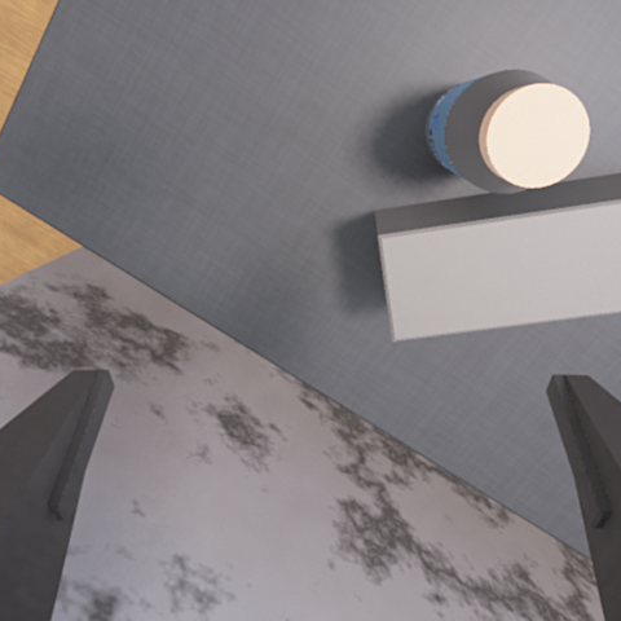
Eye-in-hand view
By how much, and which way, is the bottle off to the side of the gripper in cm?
5.4 centimeters right, more or less.

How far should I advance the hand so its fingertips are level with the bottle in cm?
Approximately 10.1 centimeters.

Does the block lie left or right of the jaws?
That's right.

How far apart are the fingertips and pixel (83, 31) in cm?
26.9 centimeters, roughly.

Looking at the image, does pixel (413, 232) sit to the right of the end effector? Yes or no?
Yes.

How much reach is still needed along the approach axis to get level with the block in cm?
Estimated 12.6 centimeters.

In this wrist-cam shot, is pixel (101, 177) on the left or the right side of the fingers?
Left, as far as I can tell.

